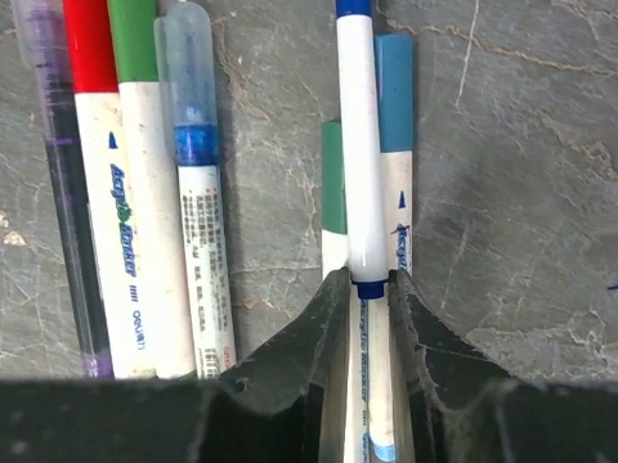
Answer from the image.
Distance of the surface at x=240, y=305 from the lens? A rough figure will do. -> about 17 cm
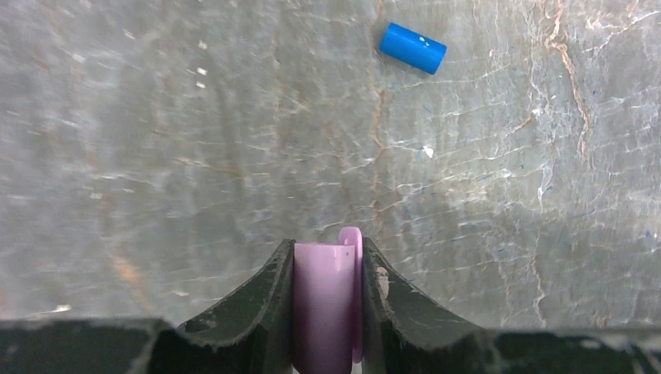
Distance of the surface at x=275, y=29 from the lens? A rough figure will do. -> about 21 cm
